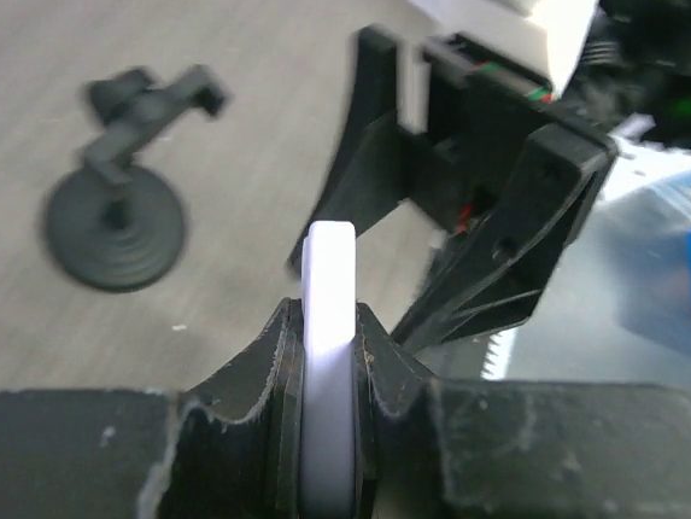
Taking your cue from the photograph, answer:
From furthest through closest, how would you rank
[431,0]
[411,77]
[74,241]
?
1. [431,0]
2. [411,77]
3. [74,241]

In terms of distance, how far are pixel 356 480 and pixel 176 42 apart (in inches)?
18.78

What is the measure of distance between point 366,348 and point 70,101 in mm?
414

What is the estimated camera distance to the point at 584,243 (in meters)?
0.634

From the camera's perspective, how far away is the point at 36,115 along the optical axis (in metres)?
0.385

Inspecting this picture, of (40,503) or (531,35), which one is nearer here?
(40,503)

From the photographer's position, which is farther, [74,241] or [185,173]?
[185,173]

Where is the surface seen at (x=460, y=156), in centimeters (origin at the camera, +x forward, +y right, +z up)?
(20.5, 4.9, 4.5)

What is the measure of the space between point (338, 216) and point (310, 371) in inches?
5.38

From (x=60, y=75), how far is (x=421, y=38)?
16.78 inches

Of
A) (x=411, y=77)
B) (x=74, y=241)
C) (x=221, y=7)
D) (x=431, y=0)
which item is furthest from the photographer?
(x=431, y=0)

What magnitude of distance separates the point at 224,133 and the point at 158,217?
0.115 meters

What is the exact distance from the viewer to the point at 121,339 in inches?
14.48

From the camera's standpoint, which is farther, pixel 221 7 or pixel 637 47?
pixel 221 7

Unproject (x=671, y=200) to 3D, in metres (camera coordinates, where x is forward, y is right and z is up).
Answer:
(0.751, 0.516, 0.093)

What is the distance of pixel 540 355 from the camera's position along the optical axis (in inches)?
21.58

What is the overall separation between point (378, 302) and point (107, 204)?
260 millimetres

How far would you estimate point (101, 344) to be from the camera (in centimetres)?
36.1

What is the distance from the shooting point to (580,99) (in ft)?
0.665

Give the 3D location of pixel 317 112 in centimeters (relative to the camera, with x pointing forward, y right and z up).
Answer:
(50.8, -3.0, 15.8)

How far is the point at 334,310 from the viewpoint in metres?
0.110

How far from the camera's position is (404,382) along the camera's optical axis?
0.271 ft

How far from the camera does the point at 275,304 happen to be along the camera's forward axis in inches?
16.92
